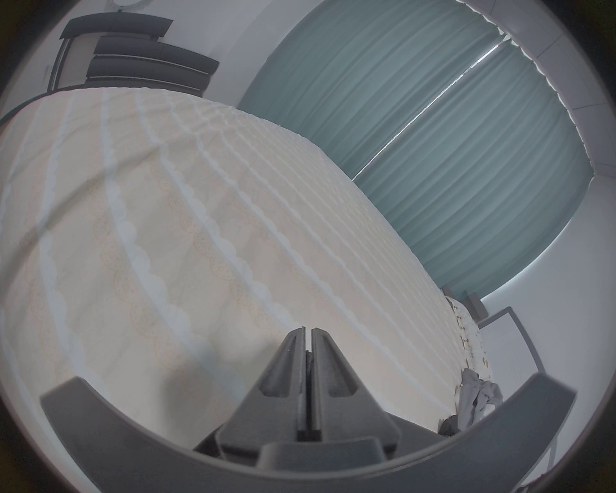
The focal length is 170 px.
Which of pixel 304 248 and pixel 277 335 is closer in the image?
pixel 277 335

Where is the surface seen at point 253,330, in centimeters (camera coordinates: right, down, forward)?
(-4.6, 7.2, 13.2)

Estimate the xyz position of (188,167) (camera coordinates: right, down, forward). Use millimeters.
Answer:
(-164, -109, 185)

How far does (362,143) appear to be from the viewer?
48.06 inches

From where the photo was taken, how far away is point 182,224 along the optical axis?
0.461ft

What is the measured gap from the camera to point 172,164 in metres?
0.168

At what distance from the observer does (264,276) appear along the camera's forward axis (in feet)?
0.571

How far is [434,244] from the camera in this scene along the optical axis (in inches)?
48.62

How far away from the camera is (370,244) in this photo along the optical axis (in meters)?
0.471

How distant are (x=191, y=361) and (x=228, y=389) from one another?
0.033 m

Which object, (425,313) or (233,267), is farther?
(425,313)

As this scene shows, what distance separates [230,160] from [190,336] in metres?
0.279

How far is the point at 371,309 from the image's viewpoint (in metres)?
0.269

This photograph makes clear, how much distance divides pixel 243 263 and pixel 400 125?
5.085 feet

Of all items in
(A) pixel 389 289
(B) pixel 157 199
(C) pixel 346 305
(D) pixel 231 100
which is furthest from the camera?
(D) pixel 231 100

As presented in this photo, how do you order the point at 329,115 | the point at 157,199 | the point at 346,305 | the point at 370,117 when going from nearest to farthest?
the point at 157,199 → the point at 346,305 → the point at 370,117 → the point at 329,115

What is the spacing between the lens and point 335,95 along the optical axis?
1.149 m

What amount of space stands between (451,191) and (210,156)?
61.85 inches

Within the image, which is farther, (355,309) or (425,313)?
(425,313)

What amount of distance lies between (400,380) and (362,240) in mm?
338

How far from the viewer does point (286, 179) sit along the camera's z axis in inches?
14.36

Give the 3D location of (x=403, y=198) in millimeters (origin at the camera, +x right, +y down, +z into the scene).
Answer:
(792, -395, 1232)

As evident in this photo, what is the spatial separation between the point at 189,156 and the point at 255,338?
25.9 cm
